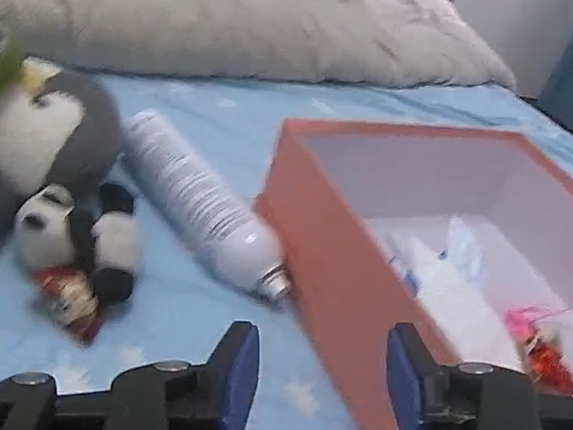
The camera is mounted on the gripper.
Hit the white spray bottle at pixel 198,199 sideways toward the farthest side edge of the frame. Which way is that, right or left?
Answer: Right
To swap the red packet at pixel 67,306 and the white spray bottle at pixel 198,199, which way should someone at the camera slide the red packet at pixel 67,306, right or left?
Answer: Right
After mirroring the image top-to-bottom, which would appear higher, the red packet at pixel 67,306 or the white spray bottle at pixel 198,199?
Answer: The red packet
